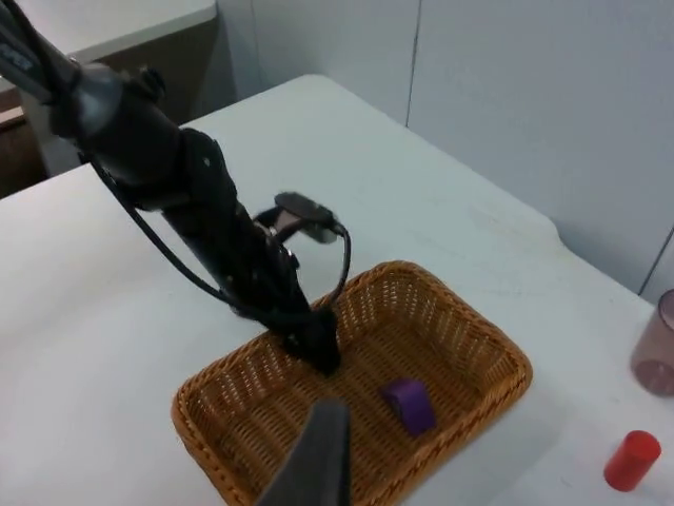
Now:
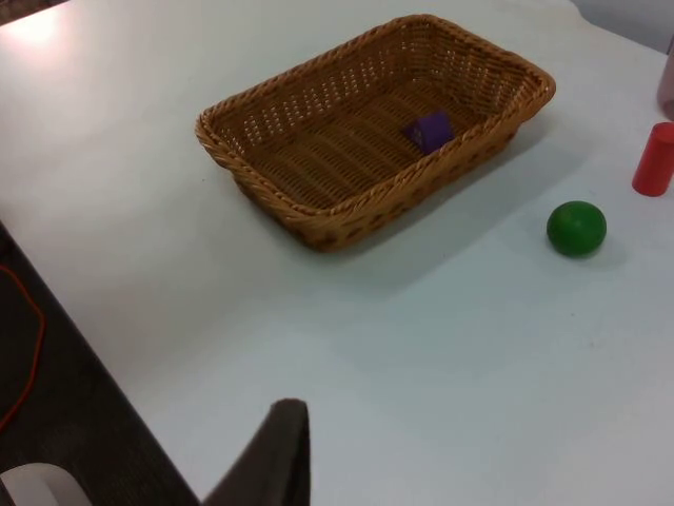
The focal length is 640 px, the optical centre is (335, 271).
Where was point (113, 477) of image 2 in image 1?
out of view
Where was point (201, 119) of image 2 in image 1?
[178, 399]
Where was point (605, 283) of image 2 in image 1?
out of view
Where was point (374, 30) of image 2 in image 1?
[357, 279]
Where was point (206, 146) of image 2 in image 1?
[182, 438]
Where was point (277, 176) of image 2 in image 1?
[253, 445]
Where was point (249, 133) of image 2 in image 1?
[226, 395]
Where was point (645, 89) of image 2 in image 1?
[619, 341]
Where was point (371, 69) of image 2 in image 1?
[352, 314]
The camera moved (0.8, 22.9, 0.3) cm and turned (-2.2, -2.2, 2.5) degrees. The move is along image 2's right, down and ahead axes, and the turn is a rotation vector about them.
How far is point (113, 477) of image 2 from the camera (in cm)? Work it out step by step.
Match in image 1: out of view, so can't triangulate
Depth by eye ≈ 119.6 cm
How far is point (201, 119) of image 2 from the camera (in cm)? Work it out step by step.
Match in image 1: (178, 399)
Lens distortion: small
With the camera's turn undone = (178, 399) rotated by (2.2, 2.2, -2.5) degrees = (210, 379)
Disparity in y = 379 - 119 = 260 px
Pixels from centre = 379 - 271 = 108 px
Depth = (focal length · move down - pixels from centre · move ahead) / disparity = (640 · 22.9 - 108 · 0.3) / 260 = (14656 - 32.4) / 260 = 14623.6 / 260 = 56.2 cm
